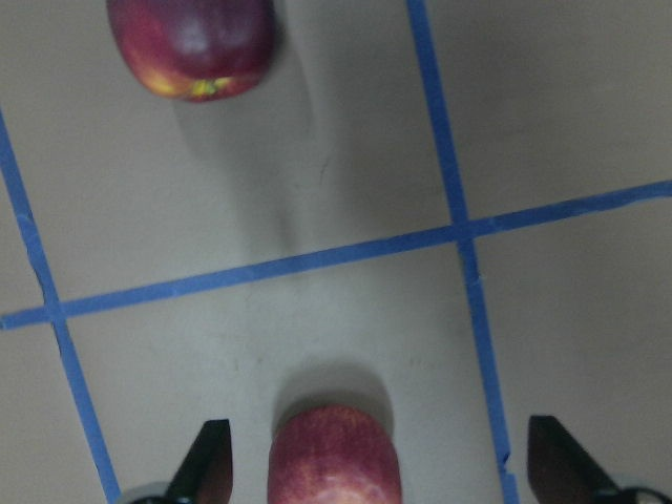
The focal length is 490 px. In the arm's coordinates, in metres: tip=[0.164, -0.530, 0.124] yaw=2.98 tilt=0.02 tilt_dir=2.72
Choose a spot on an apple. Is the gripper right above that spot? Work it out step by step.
Apple: at (332, 456)
Where the gripper would land: (357, 326)
Gap right in the picture ≈ -0.016 m
Gap up in the picture ≈ -0.057 m
Picture right, in the arm's axes = (cos(yaw), sin(yaw)) = (cos(2.98), sin(2.98)) = (-0.987, 0.161)
Picture up, in the arm's axes = (-sin(yaw), cos(yaw)) = (-0.161, -0.987)
Move = gap right · picture right + gap up · picture up = -0.016 · (-0.987, 0.161) + (-0.057) · (-0.161, -0.987) = (0.025, 0.054) m
Target = tip + move = (0.164, -0.530) + (0.025, 0.054) = (0.189, -0.476) m
Distance to move = √(0.025² + 0.054²) = 0.060 m
Lined up (within 0.02 m)? 0.060 ≥ 0.02, so no
